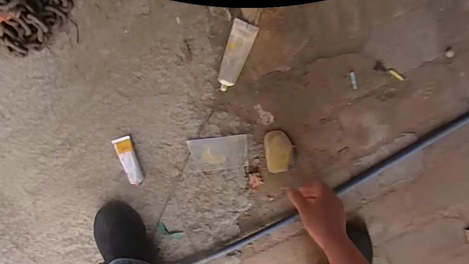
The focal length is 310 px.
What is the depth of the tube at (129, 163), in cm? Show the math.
Opposite edges: (120, 137), (137, 185)
Physical size: about 10.8 cm
Size in pixels = sqrt((137 - 120)^2 + (185 - 137)^2) = 51 px
Depth = focal length * physical size / size in pixels = 310 * 10.8 / 51 = 65.6 cm
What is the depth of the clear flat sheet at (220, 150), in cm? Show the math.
Opposite edges: (191, 156), (248, 150)
Physical size: about 12.6 cm
Size in pixels = sqrt((248 - 191)^2 + (156 - 150)^2) = 57 px
Depth = focal length * physical size / size in pixels = 310 * 12.6 / 57 = 68.5 cm
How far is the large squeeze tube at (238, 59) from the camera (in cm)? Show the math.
Opposite edges: (247, 22), (221, 90)
Physical size: about 14.8 cm
Size in pixels = sqrt((247 - 221)^2 + (90 - 22)^2) = 73 px
Depth = focal length * physical size / size in pixels = 310 * 14.8 / 73 = 62.8 cm
